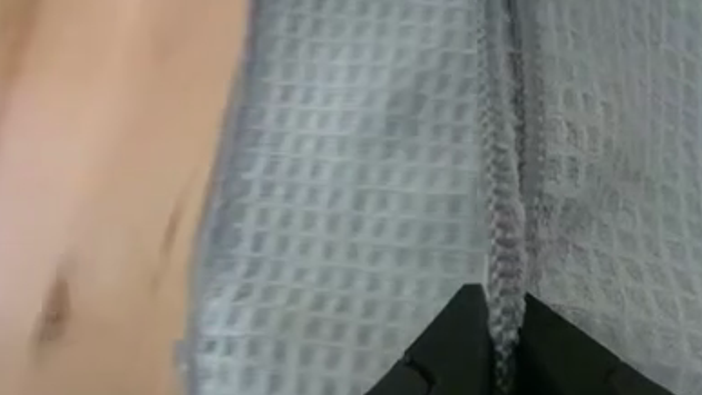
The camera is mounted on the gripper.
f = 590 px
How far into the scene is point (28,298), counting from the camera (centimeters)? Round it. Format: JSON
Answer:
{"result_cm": 18}
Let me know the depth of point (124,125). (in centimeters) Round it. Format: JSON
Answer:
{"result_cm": 19}
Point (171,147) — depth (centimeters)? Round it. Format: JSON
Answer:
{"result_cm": 19}
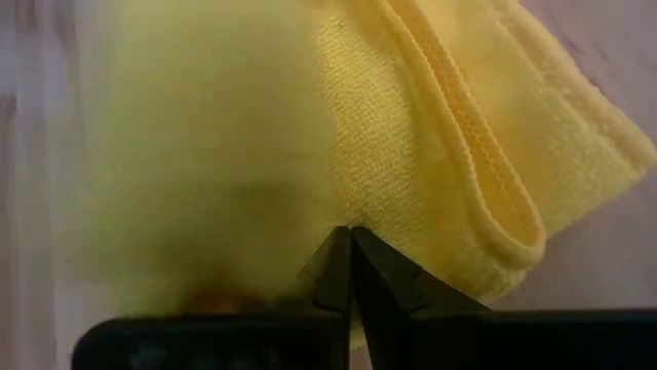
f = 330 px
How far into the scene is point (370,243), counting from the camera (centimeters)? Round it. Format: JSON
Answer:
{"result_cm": 9}
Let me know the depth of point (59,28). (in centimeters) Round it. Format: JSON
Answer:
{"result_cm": 24}
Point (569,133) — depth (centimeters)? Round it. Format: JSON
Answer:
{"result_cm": 9}
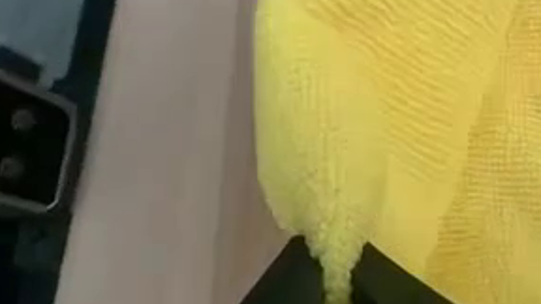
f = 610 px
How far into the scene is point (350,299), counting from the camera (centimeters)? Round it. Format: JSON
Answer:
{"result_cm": 9}
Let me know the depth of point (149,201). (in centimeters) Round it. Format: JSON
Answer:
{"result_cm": 22}
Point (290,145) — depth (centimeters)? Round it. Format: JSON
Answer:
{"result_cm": 11}
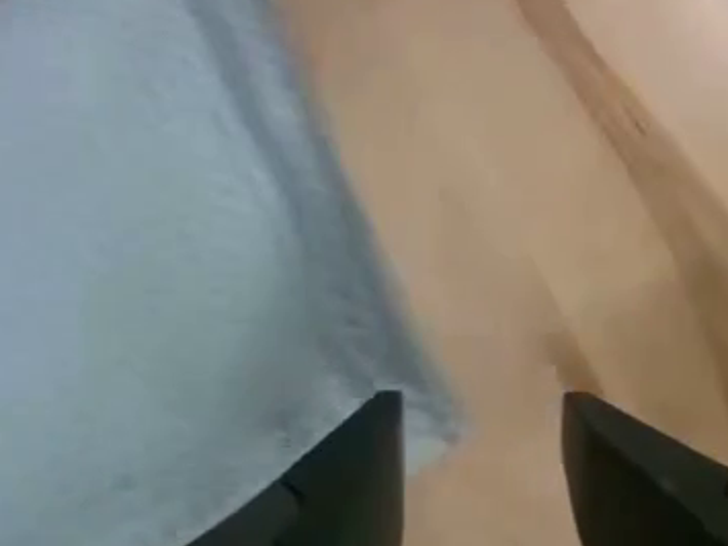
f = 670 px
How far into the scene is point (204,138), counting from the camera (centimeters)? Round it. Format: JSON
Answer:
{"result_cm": 20}
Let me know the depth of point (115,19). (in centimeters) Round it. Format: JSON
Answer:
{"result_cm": 22}
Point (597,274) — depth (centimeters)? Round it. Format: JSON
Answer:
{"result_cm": 17}
